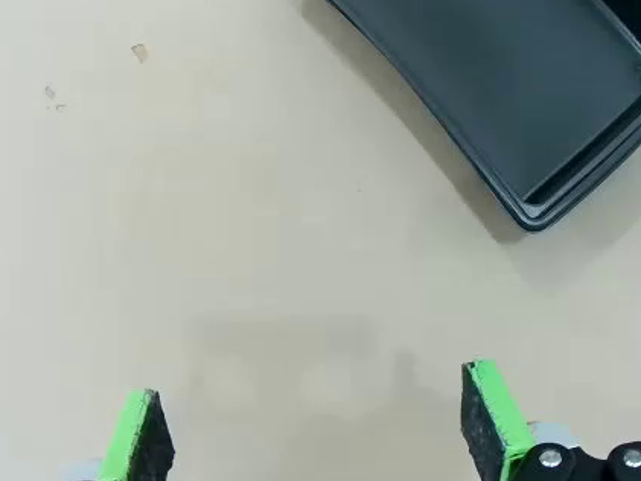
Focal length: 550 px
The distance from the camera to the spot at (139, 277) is 10.2in.
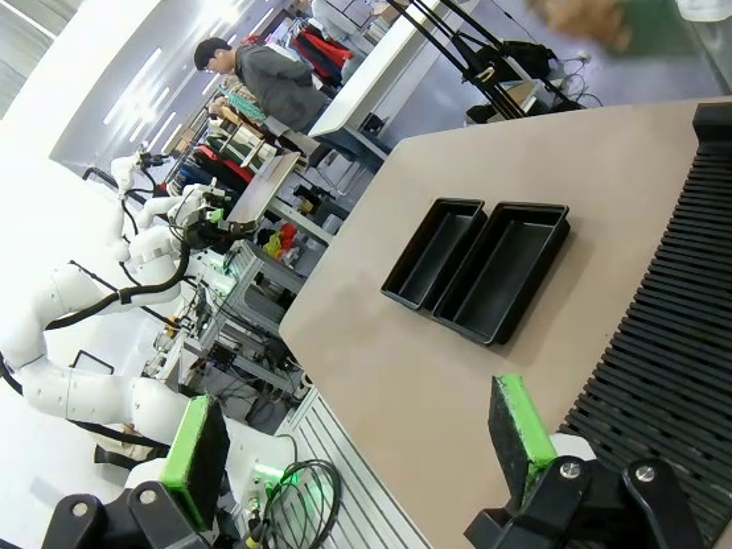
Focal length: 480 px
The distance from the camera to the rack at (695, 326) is 12.9in.
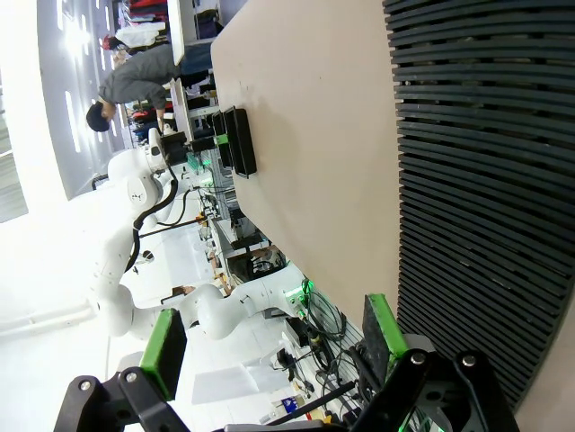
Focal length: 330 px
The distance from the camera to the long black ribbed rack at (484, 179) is 8.1in.
